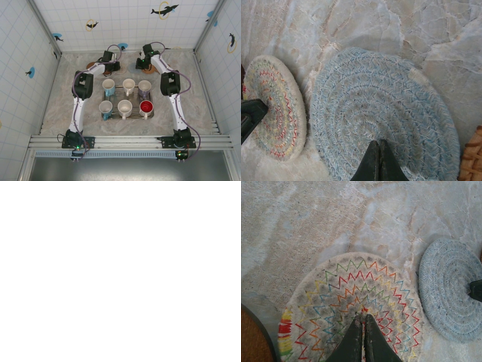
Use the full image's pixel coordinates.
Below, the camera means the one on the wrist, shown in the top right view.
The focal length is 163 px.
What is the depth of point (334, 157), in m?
0.120
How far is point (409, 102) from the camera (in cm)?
8.4
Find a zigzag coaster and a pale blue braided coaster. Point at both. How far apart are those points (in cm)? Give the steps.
Zigzag coaster: pixel (274, 109), depth ~ 15.5 cm
Pale blue braided coaster: pixel (382, 114), depth ~ 9.4 cm
Difference across the image ~ 10.2 cm
Depth difference = 15.5 - 9.4 = 6.1 cm
Distance = sqrt(difference across the image**2 + depth difference**2) = sqrt(10.2**2 + 6.1**2) = 11.9 cm
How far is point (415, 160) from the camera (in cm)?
8.6
